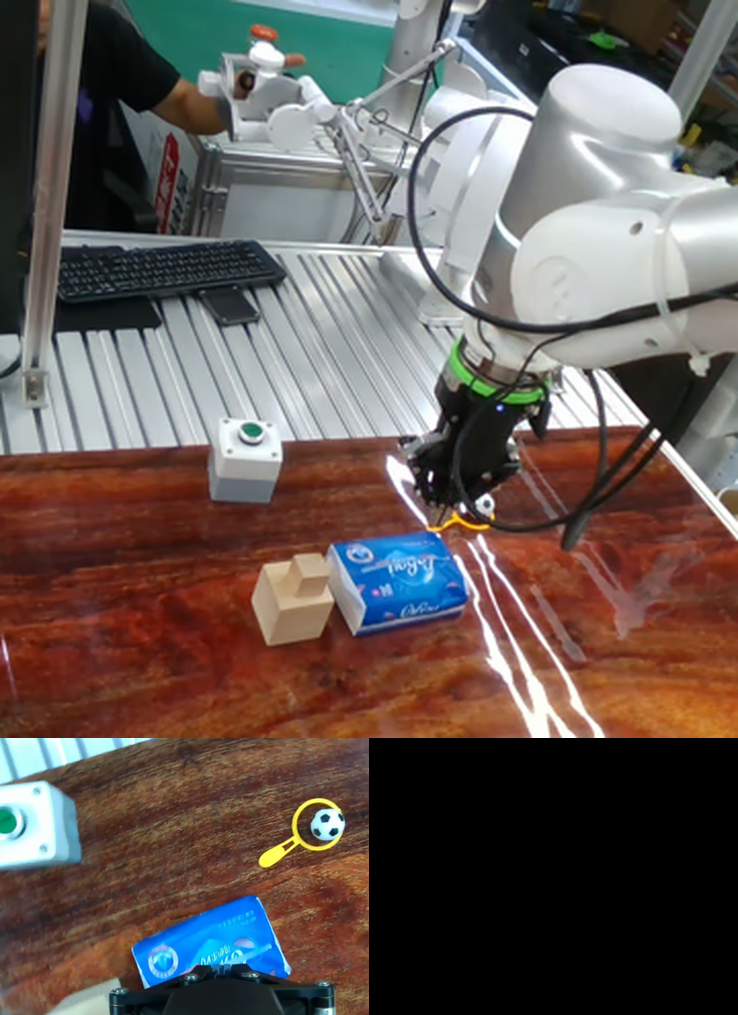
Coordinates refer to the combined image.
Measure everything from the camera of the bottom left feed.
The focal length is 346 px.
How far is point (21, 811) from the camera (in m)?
0.315
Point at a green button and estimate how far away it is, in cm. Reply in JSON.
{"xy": [2, 820], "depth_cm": 31.1}
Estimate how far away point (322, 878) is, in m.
0.412
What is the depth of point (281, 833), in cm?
41.0
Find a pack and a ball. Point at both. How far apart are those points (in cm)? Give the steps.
Pack: pixel (205, 945), depth ≈ 35.3 cm
Ball: pixel (329, 825), depth ≈ 37.9 cm
Gap in the image plane ≈ 18.4 cm
Depth gap = 37.9 − 35.3 = 2.6 cm
Distance = √(gap in the image plane² + depth gap²) = √(18.4² + 2.6²) = 18.6 cm
